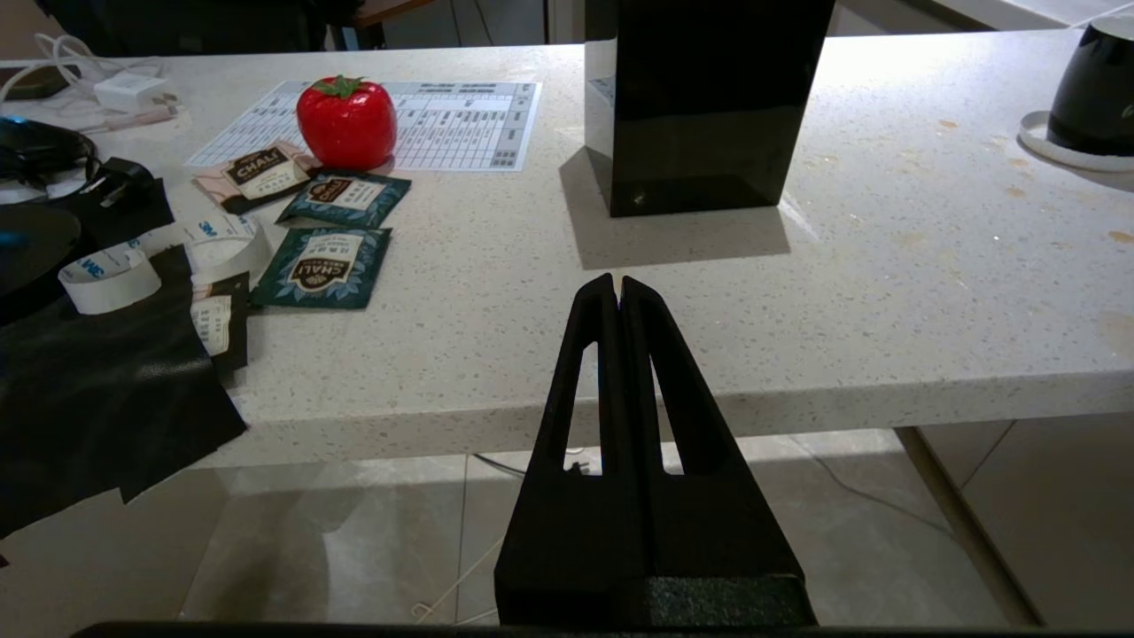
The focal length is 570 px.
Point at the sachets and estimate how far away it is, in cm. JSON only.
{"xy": [322, 267], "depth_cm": 36.8}
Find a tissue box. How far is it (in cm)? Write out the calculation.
Pixel: (704, 97)
Endpoints: (614, 108), (805, 108)
Span in pixels = 805 − 614 = 191 px
True span ≈ 13.5 cm
Distance from the camera = focal length × true span / span in pixels = 570 × 13.5 / 191 = 40.3 cm
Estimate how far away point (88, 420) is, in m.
0.285
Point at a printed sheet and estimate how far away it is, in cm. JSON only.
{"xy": [425, 124], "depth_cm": 56.7}
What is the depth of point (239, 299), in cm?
34.4
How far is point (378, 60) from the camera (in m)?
0.715
